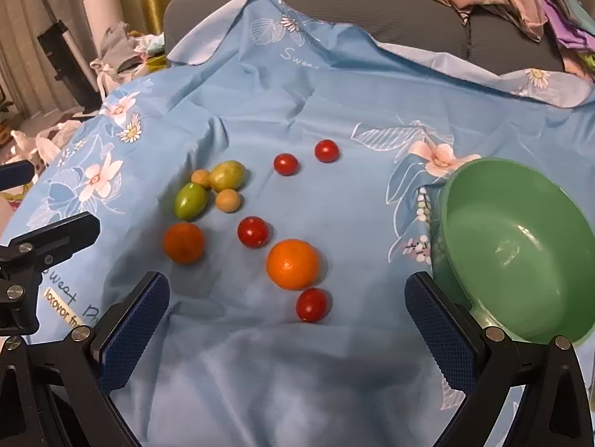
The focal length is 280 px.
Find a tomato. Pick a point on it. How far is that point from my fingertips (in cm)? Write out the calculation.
Where the fingertips would meet: at (289, 269), depth ≈ 12.9 cm
Tomato: at (312, 305), depth ≈ 21.3 cm
Forward = object depth - fingertip depth = 21.3 - 12.9 = 8.4 cm
Right of the fingertips ≈ 1.9 cm
Down from the fingertips ≈ 5.4 cm
Total distance = √(forward² + right² + down²) = √(8.4² + 1.9² + 5.4²) = 10.2 cm
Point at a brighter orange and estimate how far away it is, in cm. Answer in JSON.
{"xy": [292, 263], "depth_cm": 22.4}
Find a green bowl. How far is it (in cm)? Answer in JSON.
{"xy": [524, 249], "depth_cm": 23.3}
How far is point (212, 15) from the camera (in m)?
0.55
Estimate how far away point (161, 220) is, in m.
0.28
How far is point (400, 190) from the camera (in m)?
0.31
